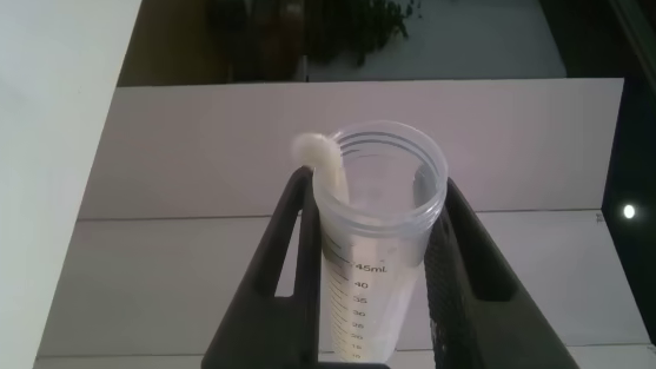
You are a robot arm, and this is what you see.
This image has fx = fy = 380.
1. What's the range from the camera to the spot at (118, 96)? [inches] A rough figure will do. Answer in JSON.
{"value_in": 44}
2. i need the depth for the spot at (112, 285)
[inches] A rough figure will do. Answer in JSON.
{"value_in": 43}
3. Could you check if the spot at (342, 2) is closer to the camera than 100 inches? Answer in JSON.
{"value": false}
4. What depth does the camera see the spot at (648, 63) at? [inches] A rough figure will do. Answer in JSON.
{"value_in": 129}
